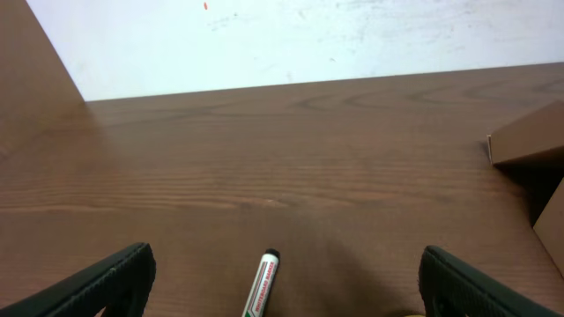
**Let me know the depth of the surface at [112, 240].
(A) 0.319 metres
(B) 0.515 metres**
A

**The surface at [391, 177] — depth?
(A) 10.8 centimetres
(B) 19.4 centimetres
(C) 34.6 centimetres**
C

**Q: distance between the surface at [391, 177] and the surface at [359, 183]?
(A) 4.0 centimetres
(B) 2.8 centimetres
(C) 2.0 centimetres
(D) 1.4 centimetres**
A

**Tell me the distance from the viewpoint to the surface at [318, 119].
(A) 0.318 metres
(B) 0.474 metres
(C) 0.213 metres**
B

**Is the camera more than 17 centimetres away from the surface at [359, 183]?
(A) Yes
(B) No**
A

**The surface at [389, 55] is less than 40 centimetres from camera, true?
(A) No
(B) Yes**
A

